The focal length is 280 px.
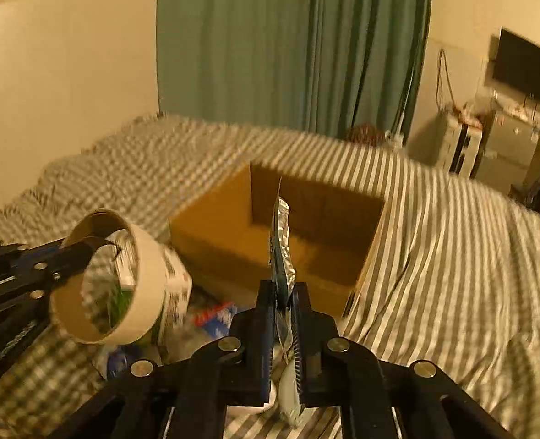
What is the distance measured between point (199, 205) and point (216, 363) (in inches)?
11.94

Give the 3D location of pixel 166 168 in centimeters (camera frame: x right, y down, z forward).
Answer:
(-23.9, -11.6, 60.9)

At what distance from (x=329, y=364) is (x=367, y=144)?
2.270 m

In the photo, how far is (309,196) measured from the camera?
1.368 feet

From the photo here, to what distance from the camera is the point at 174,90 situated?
3.196 ft

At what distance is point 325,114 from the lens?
232.7cm

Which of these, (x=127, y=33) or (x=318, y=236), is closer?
(x=318, y=236)

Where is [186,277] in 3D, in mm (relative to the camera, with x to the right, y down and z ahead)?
(-87, 60, 280)

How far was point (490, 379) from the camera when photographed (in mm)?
207

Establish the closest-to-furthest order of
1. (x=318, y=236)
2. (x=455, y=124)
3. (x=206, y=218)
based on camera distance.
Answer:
(x=206, y=218) < (x=318, y=236) < (x=455, y=124)

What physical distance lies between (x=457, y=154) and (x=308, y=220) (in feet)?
5.391

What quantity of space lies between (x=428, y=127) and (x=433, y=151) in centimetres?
24.0

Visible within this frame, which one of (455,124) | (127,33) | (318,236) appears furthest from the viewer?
(455,124)

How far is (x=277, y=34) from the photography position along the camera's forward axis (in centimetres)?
152.5

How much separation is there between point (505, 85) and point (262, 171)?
7.291 feet

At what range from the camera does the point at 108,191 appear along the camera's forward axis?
0.517m

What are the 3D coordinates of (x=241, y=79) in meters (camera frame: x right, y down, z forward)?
(-0.161, -0.746, 1.380)

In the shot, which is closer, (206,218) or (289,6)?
(206,218)

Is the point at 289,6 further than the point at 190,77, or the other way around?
the point at 289,6

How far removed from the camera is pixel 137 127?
2.534 feet

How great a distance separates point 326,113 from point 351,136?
31.3 centimetres

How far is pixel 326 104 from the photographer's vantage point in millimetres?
2271

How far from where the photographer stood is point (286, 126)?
209.9cm
